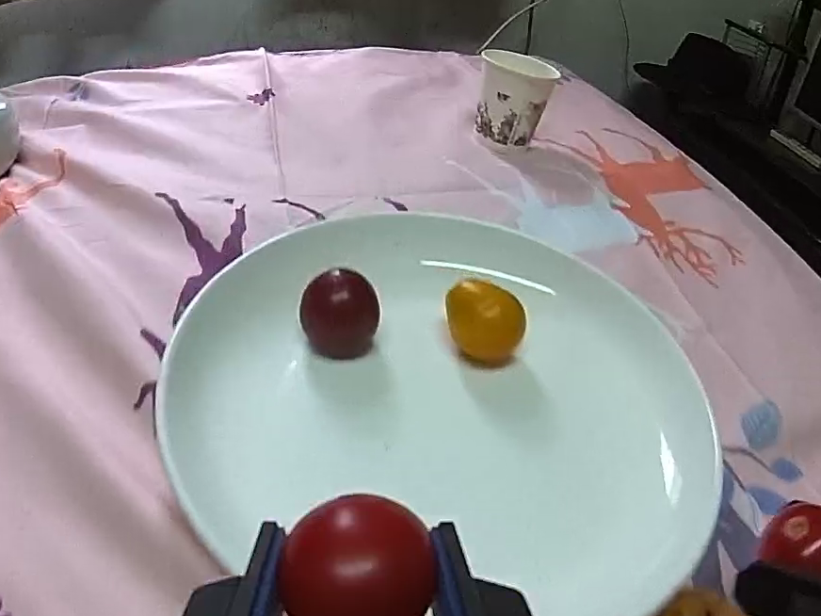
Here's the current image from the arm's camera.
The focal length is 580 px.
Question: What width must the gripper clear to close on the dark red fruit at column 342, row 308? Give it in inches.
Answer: 1.5

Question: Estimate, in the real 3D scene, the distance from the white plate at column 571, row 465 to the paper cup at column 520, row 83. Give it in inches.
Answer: 13.5

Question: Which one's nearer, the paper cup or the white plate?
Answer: white plate

